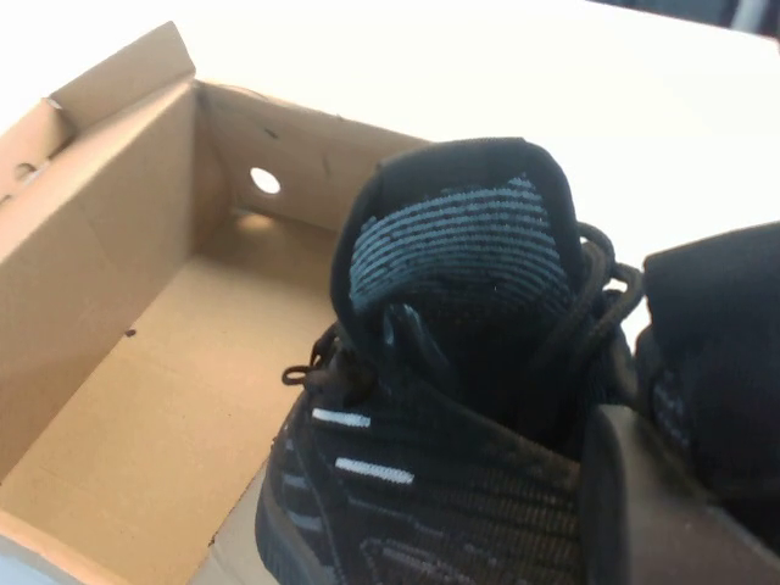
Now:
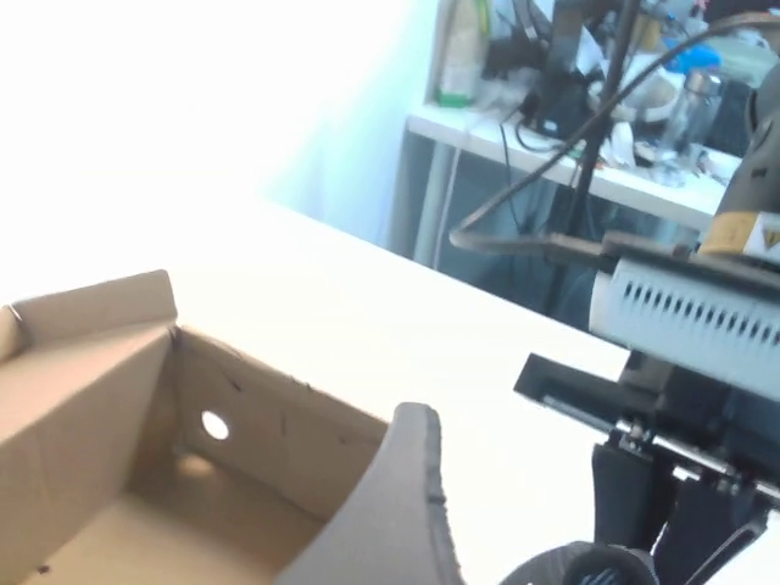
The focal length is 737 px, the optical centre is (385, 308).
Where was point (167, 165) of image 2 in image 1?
out of view
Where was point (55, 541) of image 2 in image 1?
[136, 307]
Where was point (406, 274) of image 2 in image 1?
out of view
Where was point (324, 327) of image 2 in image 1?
[370, 66]
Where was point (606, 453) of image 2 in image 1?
moved
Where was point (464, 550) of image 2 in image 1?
hidden
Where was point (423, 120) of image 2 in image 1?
out of view
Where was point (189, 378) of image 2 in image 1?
[224, 135]
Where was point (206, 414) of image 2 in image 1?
[254, 171]
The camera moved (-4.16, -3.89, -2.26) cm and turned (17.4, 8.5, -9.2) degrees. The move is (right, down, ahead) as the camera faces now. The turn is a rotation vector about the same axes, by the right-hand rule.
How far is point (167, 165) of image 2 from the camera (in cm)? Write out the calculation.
Same point in image 1: out of view, so can't triangulate
Depth by eye ≈ 88.5 cm
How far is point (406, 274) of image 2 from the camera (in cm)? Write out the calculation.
Same point in image 1: out of view, so can't triangulate
Depth by eye ≈ 88.0 cm
